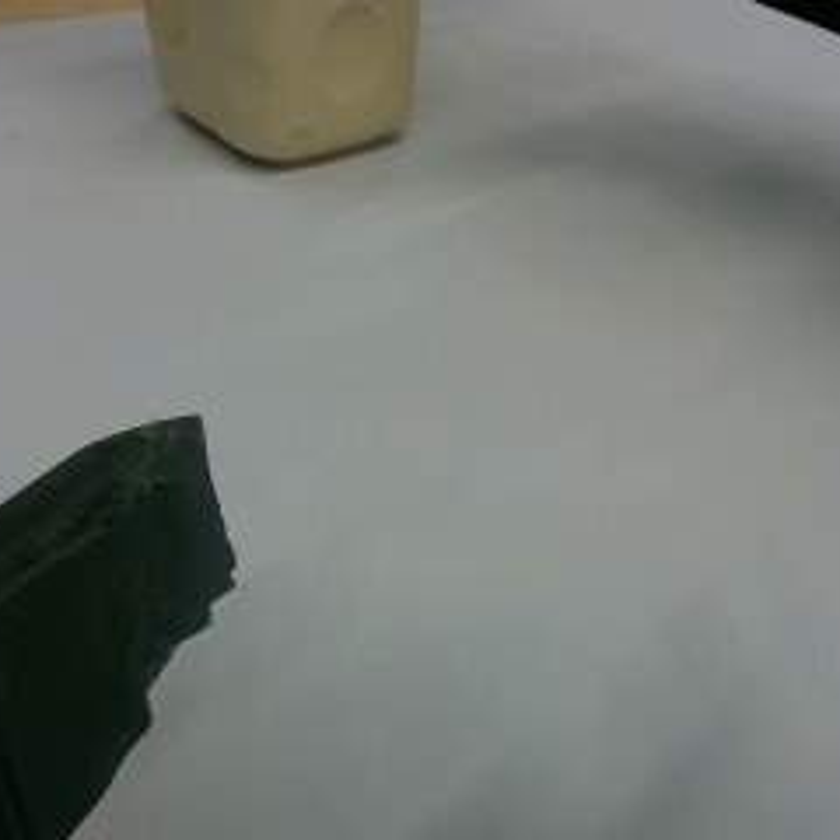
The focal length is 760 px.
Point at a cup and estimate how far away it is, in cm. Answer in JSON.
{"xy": [285, 68], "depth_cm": 26.1}
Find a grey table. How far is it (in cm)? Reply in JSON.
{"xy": [565, 435], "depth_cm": 21.1}
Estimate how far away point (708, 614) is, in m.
0.177
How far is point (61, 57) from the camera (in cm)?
33.2
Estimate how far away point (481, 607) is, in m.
0.169
